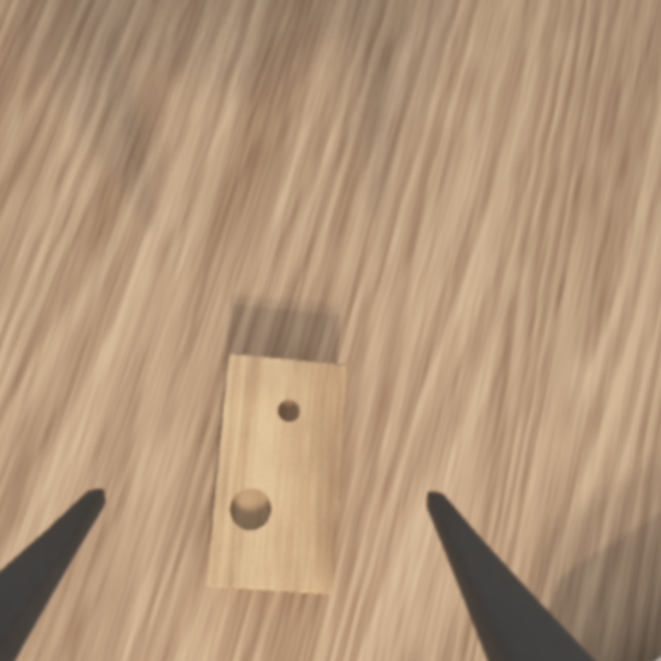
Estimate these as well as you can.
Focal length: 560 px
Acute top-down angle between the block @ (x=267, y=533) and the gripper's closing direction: 86 degrees
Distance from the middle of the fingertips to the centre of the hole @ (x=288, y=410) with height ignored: 31 mm
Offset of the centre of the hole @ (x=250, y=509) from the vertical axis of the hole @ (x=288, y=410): 38 mm
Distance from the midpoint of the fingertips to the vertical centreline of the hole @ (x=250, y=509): 8 mm
